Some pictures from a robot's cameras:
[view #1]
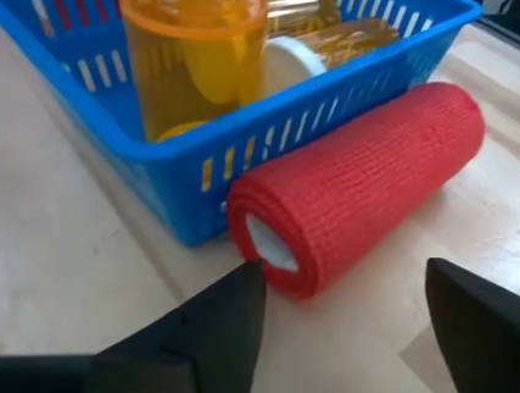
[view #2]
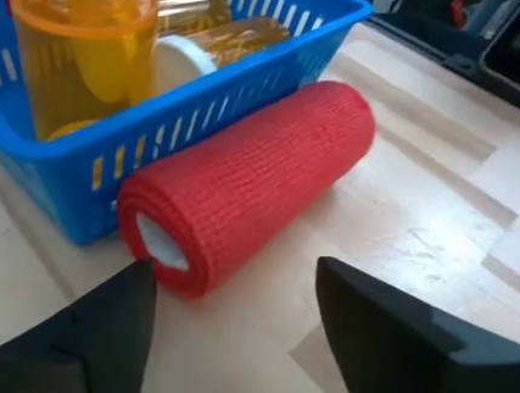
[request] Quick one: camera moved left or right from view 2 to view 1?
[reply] left
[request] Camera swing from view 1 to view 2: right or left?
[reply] right
